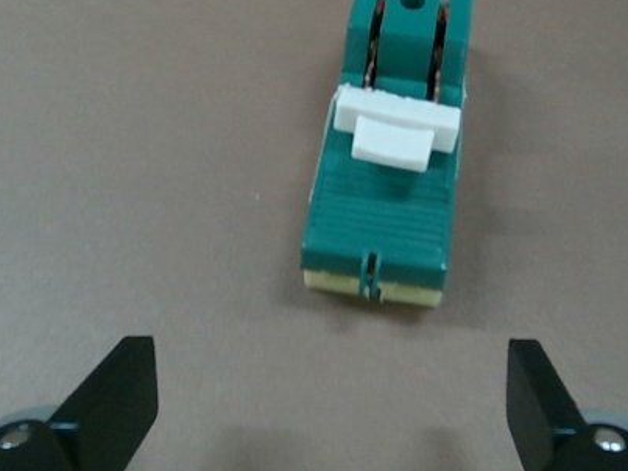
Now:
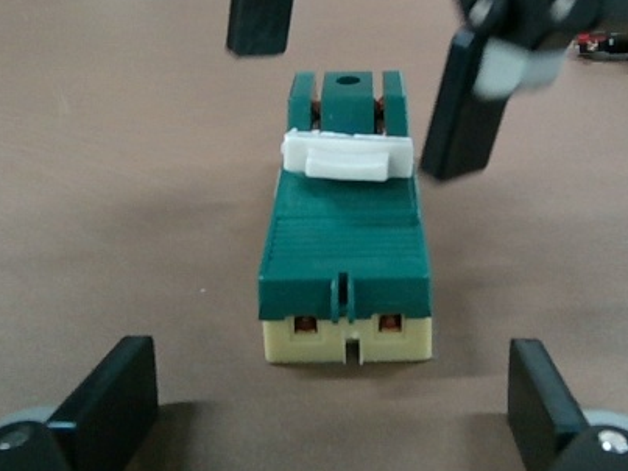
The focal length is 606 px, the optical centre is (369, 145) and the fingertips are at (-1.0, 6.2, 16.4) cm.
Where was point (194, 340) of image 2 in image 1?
[246, 252]
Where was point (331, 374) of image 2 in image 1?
[356, 306]
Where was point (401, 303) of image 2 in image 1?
[419, 280]
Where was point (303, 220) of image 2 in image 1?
[346, 180]
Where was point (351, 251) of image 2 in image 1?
[384, 228]
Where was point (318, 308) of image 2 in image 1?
[349, 271]
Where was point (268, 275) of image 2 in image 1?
[309, 242]
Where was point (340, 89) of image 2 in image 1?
[402, 18]
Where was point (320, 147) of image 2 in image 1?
[370, 114]
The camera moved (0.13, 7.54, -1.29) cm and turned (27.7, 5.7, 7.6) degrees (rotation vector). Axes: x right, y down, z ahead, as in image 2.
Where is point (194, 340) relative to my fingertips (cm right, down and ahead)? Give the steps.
Same point in image 1: (246, 252)
Lens distortion: small
Corrected for the turn = (246, 252) rotated by (-27.7, -5.7, -7.6) degrees = (183, 650)
Shift in y = 650 − 340 = 310 px
Pixels from centre = 650 − 145 = 505 px
Depth = (focal length × move down − pixels from centre × move ahead) / shift = (606 × 7.54 − 505 × (-1.29)) / 310 = (4569.24 − (-651.45)) / 310 = 5220.69 / 310 = 16.8 cm
Right of the camera = (x − centre x) × depth / focal length = (194 − 369) × 16.8 / 606 = -4.9 cm
Down from the camera = (y − centre y) × depth / focal length = (340 − 145) × 16.8 / 606 = 5.4 cm
Offset = (right, down, depth) − fingertips = (-4.9, 5.4, 16.8) − (-1.0, 6.2, 16.4) = (-3.9, -0.8, 0.4) cm
Between the fingers? maybe
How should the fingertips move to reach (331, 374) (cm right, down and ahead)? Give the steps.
Same point in image 1: (356, 306)
Lens distortion: small
Corrected for the turn = (356, 306) rotated by (-27.7, -5.7, -7.6) degrees = (333, 709)
Shift in y = 709 − 374 = 335 px
Pixels from centre = 709 − 145 = 564 px
Depth = (focal length × move down − pixels from centre × move ahead) / shift = (606 × 7.54 − 564 × (-1.29)) / 335 = (4569.24 − (-727.56)) / 335 = 5296.8 / 335 = 15.8 cm
Right of the camera = (x − centre x) × depth / focal length = (331 − 369) × 15.8 / 606 = -1.0 cm
Down from the camera = (y − centre y) × depth / focal length = (374 − 145) × 15.8 / 606 = 6.0 cm
Offset = (right, down, depth) − fingertips = (-1.0, 6.0, 15.8) − (-1.0, 6.2, 16.4) = (0.0, -0.2, -0.6) cm
Between the fingers? yes
